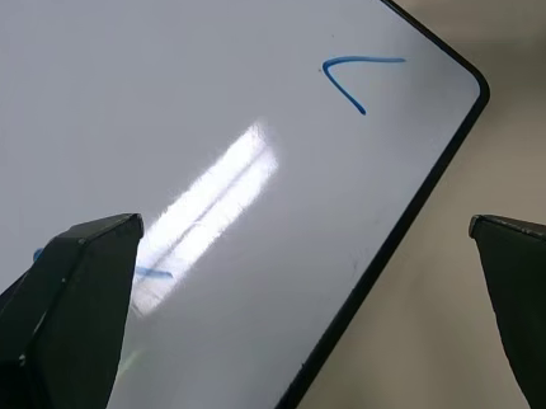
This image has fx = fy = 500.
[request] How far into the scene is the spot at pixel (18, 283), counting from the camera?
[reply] The camera is 6.9 centimetres from the spot at pixel (18, 283).
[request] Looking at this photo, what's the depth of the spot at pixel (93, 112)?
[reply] The depth is 15.8 centimetres.
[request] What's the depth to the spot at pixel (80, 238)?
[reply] 7.8 centimetres, roughly.
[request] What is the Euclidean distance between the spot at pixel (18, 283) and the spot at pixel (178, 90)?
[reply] 11.4 centimetres
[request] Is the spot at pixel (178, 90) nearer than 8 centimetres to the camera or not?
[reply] Nope.
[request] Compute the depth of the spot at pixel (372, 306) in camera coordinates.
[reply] Somewhere near 16.1 centimetres.
